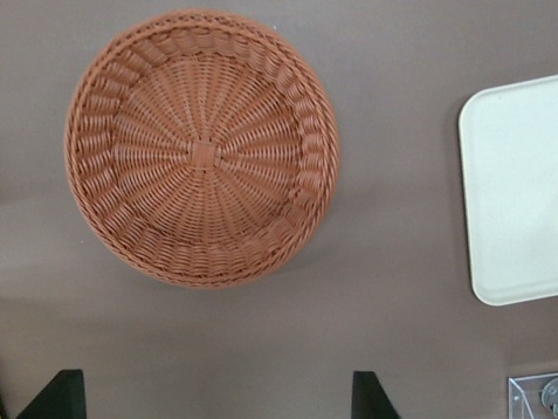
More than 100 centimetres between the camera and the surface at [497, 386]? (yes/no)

No.

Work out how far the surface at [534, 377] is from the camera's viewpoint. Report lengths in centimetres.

That's 61.5 centimetres.

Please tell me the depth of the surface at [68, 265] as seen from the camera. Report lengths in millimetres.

Close to 561 millimetres.

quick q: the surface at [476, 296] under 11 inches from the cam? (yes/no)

No.

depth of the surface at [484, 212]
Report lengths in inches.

It's roughly 22.1 inches from the lens.

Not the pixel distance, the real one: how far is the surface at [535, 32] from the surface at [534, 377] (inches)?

It comes to 17.1 inches.

